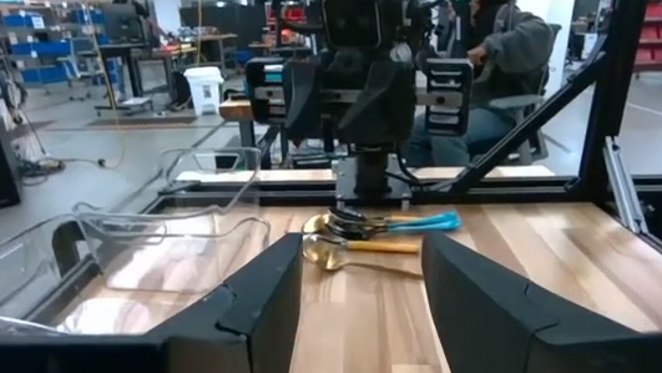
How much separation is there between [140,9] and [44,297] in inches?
201.29

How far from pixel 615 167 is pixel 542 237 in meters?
0.177

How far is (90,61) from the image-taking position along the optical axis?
15.814 ft

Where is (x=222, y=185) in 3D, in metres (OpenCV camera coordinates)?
(-0.202, -0.003, 0.752)

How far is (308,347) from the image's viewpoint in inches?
15.51

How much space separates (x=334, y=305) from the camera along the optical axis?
1.478ft

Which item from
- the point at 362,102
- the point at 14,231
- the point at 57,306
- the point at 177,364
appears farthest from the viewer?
the point at 14,231

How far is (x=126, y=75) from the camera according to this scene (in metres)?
4.939

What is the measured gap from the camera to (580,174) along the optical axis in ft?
2.191

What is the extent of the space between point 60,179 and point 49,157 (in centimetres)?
49.8

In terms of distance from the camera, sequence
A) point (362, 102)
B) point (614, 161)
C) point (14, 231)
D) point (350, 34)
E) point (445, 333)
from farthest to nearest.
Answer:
1. point (14, 231)
2. point (614, 161)
3. point (350, 34)
4. point (362, 102)
5. point (445, 333)

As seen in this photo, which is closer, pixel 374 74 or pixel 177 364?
pixel 177 364

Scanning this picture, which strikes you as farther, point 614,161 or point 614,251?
point 614,161

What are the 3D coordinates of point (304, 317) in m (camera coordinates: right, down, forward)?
(-0.028, 0.140, 0.435)

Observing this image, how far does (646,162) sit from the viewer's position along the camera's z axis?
2.951m

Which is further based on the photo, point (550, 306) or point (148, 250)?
point (148, 250)

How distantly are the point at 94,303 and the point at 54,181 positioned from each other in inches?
134.36

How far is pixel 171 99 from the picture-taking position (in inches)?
196.80

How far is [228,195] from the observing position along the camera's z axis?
71.1 centimetres

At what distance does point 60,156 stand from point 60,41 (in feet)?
5.959

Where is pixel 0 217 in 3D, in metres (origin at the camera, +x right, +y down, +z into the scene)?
(-2.179, 0.205, 2.626)

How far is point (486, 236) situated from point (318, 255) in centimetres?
24.6

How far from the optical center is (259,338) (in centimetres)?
6.4
